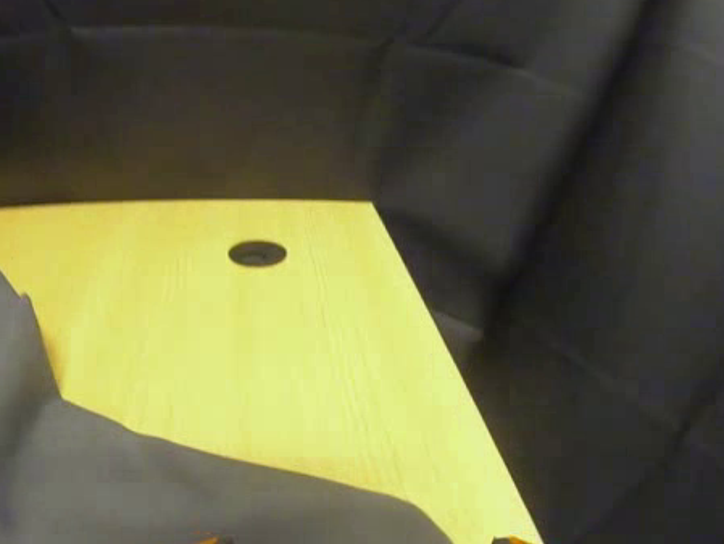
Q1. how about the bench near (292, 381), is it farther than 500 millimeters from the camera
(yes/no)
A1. No.

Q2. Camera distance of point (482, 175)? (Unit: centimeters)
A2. That's 55.1 centimeters.

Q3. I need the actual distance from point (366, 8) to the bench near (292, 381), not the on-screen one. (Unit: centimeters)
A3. Approximately 37.9 centimeters.

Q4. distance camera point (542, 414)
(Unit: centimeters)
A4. Around 53.4 centimeters.

